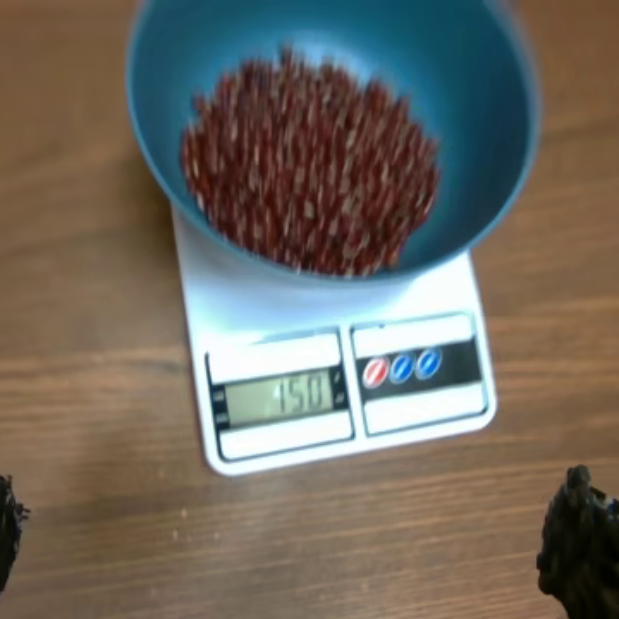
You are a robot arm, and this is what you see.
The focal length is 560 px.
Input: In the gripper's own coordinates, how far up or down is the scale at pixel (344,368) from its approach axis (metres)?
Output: 0.079 down
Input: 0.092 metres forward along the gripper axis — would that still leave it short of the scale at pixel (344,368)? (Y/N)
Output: Y
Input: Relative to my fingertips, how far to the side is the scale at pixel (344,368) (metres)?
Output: 0.027 right
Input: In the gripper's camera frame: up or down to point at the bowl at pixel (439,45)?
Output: up
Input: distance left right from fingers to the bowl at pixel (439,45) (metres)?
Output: 0.072 right
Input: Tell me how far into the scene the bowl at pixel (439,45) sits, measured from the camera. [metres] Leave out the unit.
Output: 0.271
